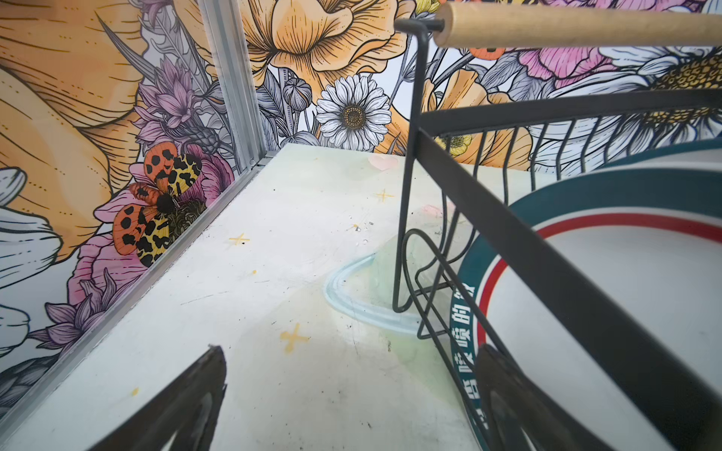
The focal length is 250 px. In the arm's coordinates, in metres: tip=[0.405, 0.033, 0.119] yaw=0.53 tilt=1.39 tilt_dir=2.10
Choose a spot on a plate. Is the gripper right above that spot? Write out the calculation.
Plate: at (633, 223)
Going straight down, the gripper lands at: (347, 448)
Error right in the picture ≈ 0.134 m
Error up in the picture ≈ 0.048 m
Picture right, in the arm's axes = (cos(yaw), sin(yaw)) = (cos(0.53), sin(0.53)) = (0.863, 0.506)
Picture up, in the arm's axes = (-sin(yaw), cos(yaw)) = (-0.506, 0.863)
Move = error right * picture right + error up * picture up = 0.134 * (0.863, 0.506) + 0.048 * (-0.506, 0.863) = (0.091, 0.109) m
Goal = tip + move = (0.405, 0.033) + (0.091, 0.109) = (0.496, 0.142) m
Distance to move = sqrt(0.091^2 + 0.109^2) = 0.142 m
Lined up (within 0.02 m)? 0.142 >= 0.02, so no
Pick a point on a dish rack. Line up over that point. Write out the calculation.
Dish rack: at (542, 417)
Going straight down, the gripper lands at: (347, 448)
Error right in the picture ≈ 0.050 m
Error up in the picture ≈ -0.021 m (measured in the arm's xy plane; from this camera angle, the point appears above the landing spot)
Picture right, in the arm's axes = (cos(yaw), sin(yaw)) = (cos(0.53), sin(0.53)) = (0.863, 0.506)
Picture up, in the arm's axes = (-sin(yaw), cos(yaw)) = (-0.506, 0.863)
Move = error right * picture right + error up * picture up = 0.050 * (0.863, 0.506) + (-0.021) * (-0.506, 0.863) = (0.054, 0.007) m
Goal = tip + move = (0.405, 0.033) + (0.054, 0.007) = (0.459, 0.040) m
Distance to move = sqrt(0.054^2 + 0.007^2) = 0.054 m
Lined up before the move (within 0.02 m)? 0.054 >= 0.02, so no
